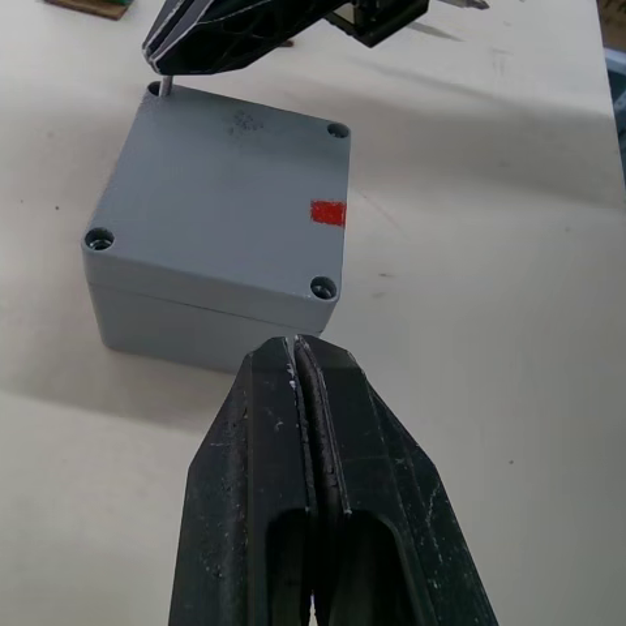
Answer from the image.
Let me know whether the grey box @ (x=214, y=238) exceeds 15 cm in width. True or false?
Answer: false
